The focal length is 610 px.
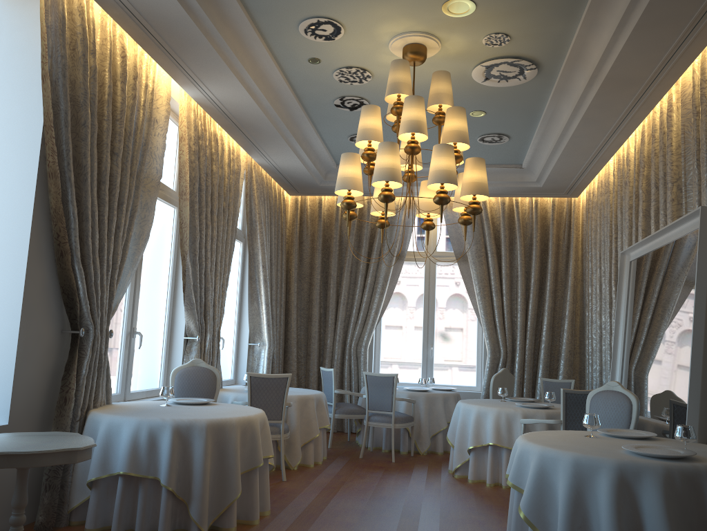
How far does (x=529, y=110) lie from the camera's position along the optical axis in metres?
7.35

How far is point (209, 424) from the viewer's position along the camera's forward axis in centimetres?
462

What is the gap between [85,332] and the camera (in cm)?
496

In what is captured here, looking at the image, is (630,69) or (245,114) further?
(245,114)

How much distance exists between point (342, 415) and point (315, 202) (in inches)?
158

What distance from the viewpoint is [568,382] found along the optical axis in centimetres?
860

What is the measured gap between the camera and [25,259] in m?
4.50

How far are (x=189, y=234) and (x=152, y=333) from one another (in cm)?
129

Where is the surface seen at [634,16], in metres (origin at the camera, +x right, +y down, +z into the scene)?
(2.22, -1.97, 4.84)

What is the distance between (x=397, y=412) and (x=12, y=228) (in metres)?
5.25

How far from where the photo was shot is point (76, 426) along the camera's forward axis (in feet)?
15.5

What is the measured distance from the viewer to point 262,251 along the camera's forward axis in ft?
30.3

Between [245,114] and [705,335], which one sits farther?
[245,114]

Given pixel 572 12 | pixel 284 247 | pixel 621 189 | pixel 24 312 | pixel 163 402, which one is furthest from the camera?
pixel 284 247

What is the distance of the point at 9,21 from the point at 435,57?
376 cm

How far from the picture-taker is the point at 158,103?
637 cm

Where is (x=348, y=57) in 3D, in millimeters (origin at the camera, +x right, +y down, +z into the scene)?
(-52, -2105, 6191)

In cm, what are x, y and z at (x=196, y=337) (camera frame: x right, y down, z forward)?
(-186, 85, 726)

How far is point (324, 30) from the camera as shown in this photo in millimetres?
5671

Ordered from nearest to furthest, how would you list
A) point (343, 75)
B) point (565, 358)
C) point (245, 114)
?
1. point (343, 75)
2. point (245, 114)
3. point (565, 358)

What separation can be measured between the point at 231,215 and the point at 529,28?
4.36 m

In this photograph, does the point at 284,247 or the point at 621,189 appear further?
the point at 284,247

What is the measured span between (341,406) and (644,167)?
198 inches
